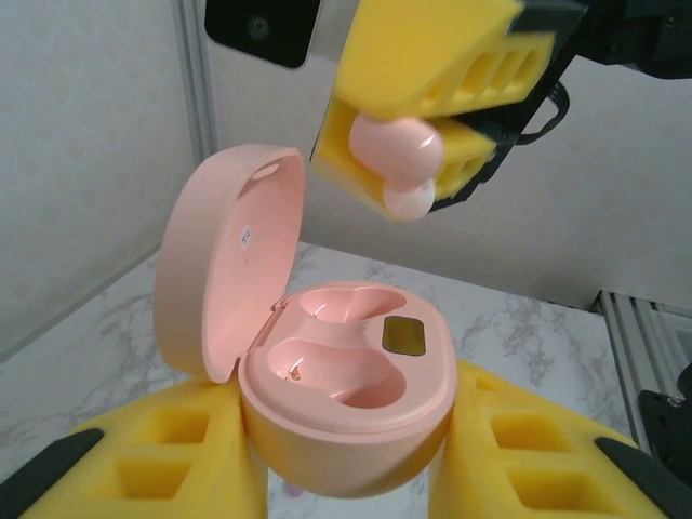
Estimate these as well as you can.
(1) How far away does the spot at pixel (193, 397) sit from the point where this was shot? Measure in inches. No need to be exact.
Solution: 3 in
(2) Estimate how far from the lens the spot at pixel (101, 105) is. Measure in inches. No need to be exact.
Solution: 23 in
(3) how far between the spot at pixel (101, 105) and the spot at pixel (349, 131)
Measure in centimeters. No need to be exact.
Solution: 62 cm
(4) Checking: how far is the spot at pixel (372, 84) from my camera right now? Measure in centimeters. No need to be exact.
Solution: 8 cm
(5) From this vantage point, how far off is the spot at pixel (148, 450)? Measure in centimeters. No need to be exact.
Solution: 6 cm
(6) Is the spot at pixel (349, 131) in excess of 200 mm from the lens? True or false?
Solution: false
